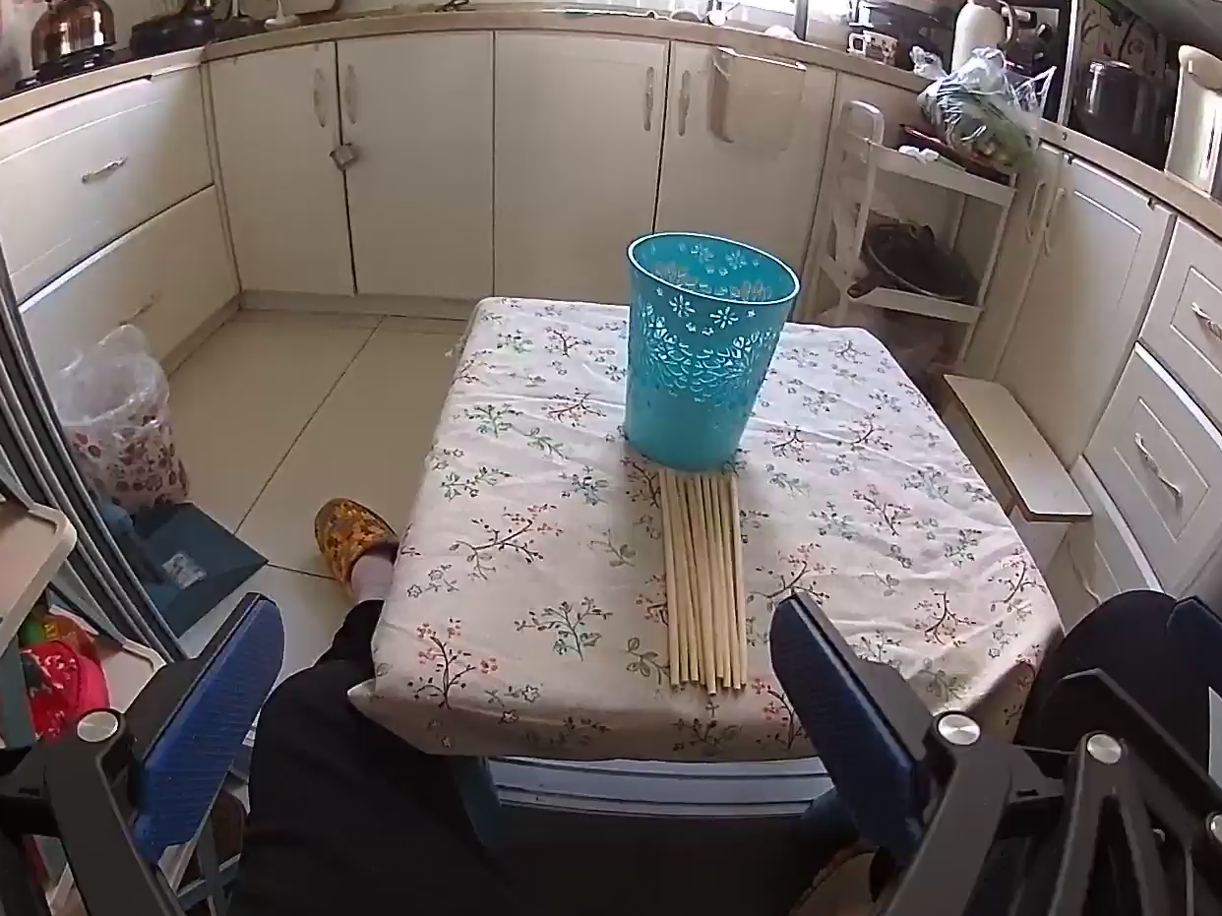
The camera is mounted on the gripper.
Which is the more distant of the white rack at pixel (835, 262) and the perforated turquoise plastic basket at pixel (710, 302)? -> The white rack
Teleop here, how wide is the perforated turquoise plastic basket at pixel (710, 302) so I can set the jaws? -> 108 millimeters
